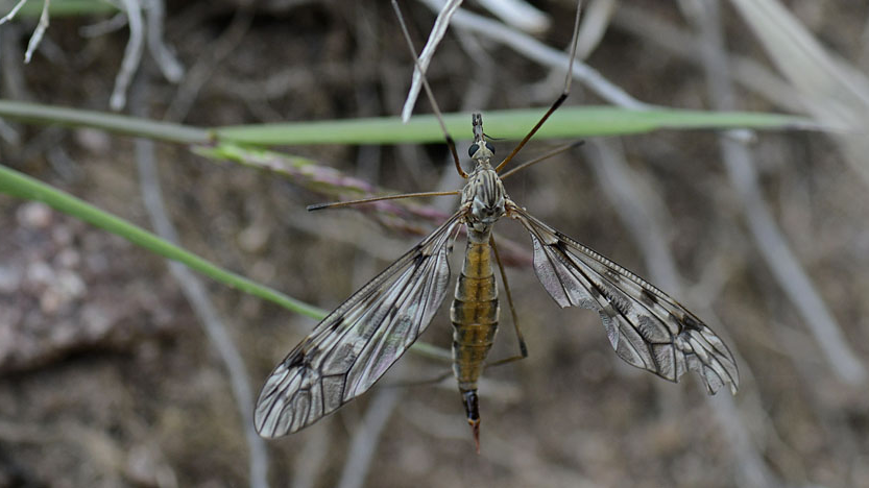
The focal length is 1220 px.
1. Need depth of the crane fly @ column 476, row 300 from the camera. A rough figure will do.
The depth is 4 inches.
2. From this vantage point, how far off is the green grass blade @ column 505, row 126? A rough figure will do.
The depth is 4 inches.
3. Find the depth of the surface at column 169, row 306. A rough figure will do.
I'd say 4 inches.
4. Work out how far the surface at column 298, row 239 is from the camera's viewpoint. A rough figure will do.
Depth: 4 inches.
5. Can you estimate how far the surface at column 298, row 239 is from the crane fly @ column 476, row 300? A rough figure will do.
~1 inch
